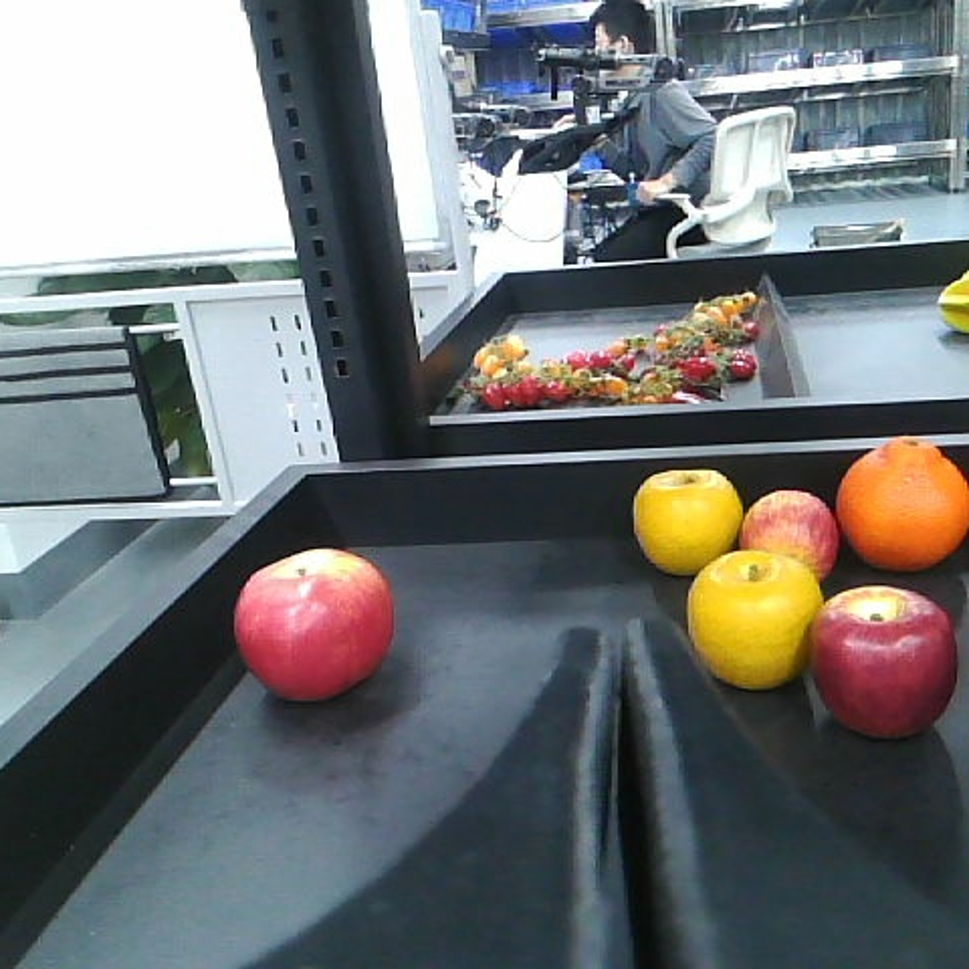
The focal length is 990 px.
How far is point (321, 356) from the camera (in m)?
0.832
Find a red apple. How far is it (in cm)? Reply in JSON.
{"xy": [790, 523], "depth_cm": 70.0}
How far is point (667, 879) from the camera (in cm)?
7.0
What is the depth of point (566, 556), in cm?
81.1
